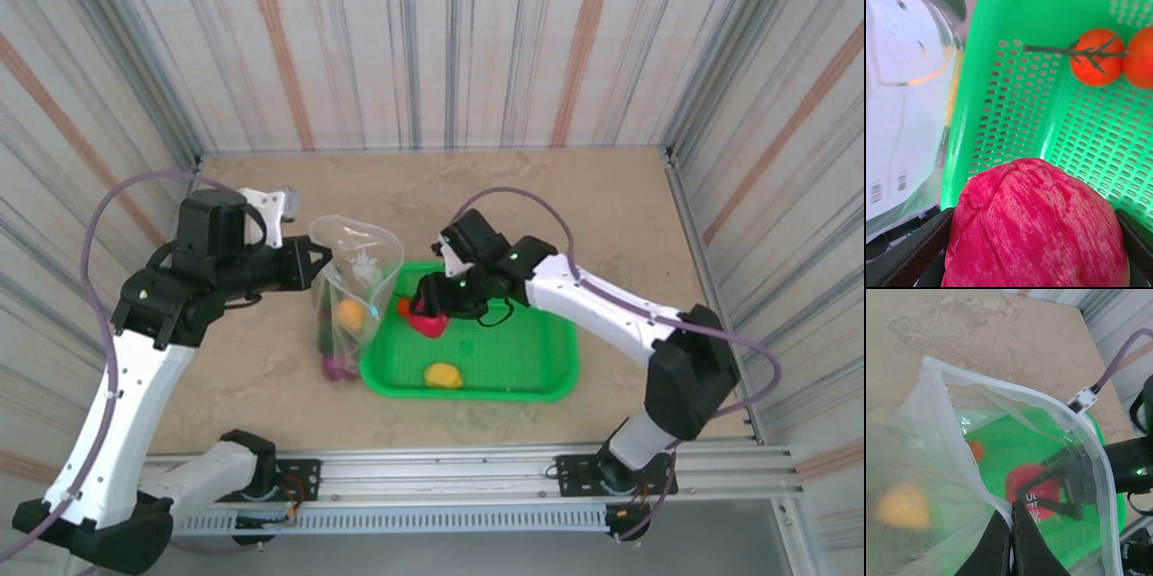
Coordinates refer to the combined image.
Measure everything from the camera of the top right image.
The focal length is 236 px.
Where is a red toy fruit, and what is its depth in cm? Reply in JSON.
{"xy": [1035, 221], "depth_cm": 7.6}
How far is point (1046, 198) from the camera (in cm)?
8.3
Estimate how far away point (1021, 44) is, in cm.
17.7
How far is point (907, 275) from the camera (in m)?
0.061
